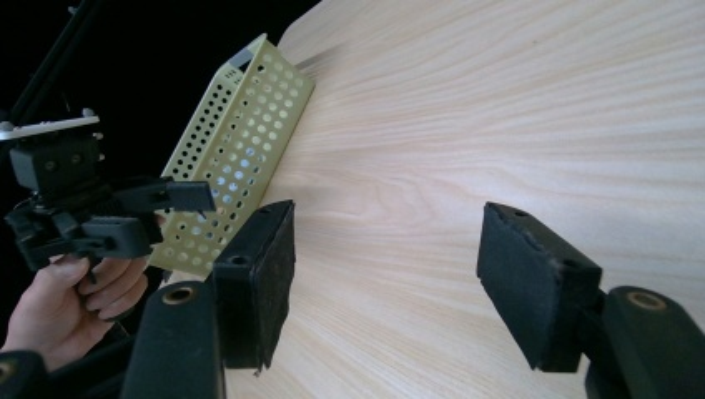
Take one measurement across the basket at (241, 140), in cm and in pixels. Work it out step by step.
Actual size ≈ 26.9 cm
Opposite edges: (167, 268), (281, 56)
Size in the image = sqrt((281 - 167)^2 + (268 - 56)^2) = 241 px
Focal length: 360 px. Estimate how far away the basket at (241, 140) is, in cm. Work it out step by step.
Depth = focal length * actual size / size in the image = 360 * 26.9 / 241 = 40.2 cm
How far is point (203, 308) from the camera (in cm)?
6.1
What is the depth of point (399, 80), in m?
0.312
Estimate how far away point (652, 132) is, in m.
0.147
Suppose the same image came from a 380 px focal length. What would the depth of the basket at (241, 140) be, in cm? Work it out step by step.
Depth = focal length * actual size / size in the image = 380 * 26.9 / 241 = 42.4 cm
